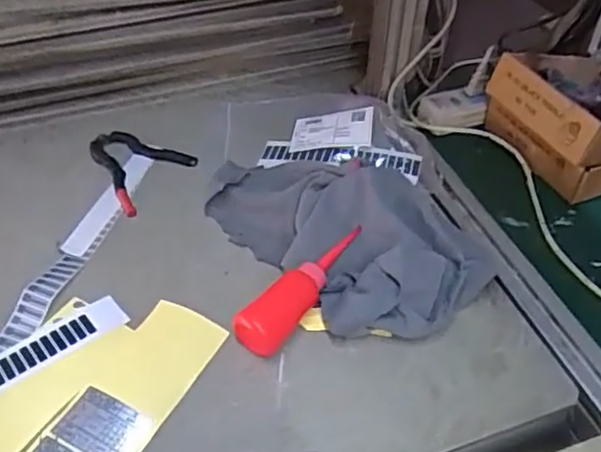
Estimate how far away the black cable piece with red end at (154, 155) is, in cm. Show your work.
Edge pixels: (125, 215), (196, 157)
Actual size ≈ 11.5 cm
Apparent size = sqrt((196 - 125)^2 + (215 - 157)^2) = 92 px
Focal length ≈ 640 px
Distance = focal length * actual size / apparent size = 640 * 11.5 / 92 = 80.0 cm
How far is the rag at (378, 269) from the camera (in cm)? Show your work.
Edge pixels: (228, 161), (421, 338)
Actual size ≈ 28.9 cm
Apparent size = sqrt((421 - 228)^2 + (338 - 161)^2) = 262 px
Distance = focal length * actual size / apparent size = 640 * 28.9 / 262 = 70.6 cm
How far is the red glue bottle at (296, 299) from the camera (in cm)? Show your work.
Edge pixels: (243, 346), (361, 228)
Actual size ≈ 16.8 cm
Apparent size = sqrt((361 - 243)^2 + (346 - 228)^2) = 167 px
Distance = focal length * actual size / apparent size = 640 * 16.8 / 167 = 64.4 cm
